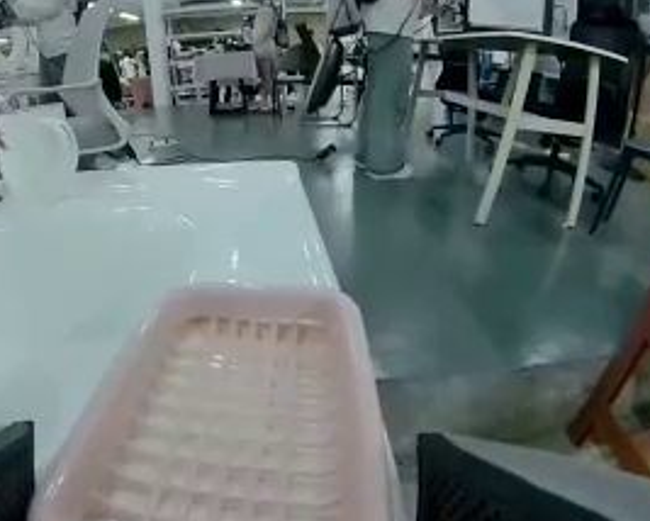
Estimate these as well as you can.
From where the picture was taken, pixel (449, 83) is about 2.48 meters away.
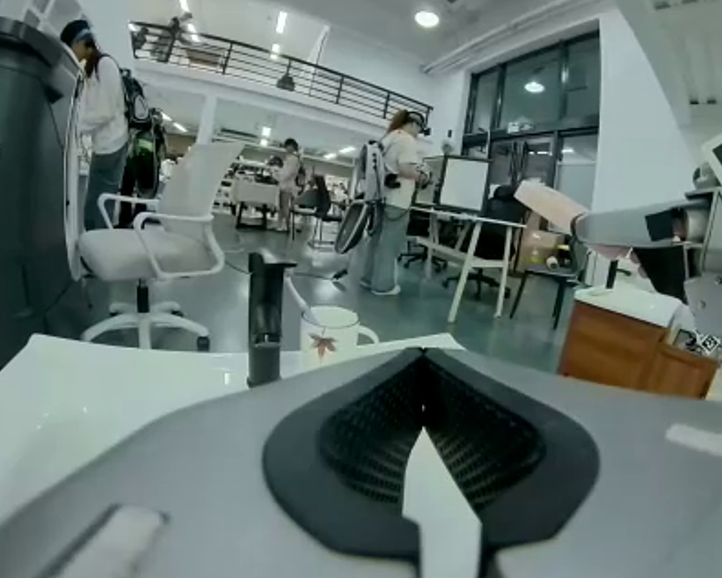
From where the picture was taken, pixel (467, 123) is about 4.99 meters away.
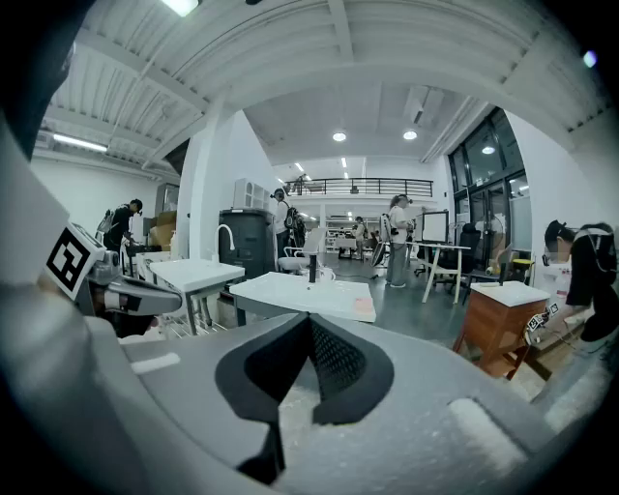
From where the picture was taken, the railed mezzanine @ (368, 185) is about 5.68 meters away.
